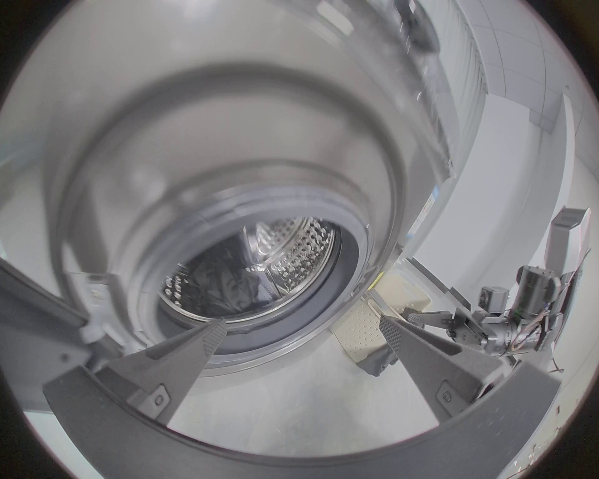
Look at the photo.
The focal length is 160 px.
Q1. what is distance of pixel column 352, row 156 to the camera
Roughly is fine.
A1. Pixel column 352, row 156 sits about 12 centimeters away.

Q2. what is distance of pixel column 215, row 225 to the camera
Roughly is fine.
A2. Pixel column 215, row 225 sits about 9 centimeters away.

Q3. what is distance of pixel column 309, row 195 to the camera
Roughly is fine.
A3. Pixel column 309, row 195 sits about 12 centimeters away.

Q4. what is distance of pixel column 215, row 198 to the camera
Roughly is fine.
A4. Pixel column 215, row 198 sits about 9 centimeters away.

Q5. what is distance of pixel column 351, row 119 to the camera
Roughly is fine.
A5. Pixel column 351, row 119 sits about 9 centimeters away.

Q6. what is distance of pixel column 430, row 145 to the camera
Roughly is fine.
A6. Pixel column 430, row 145 sits about 14 centimeters away.

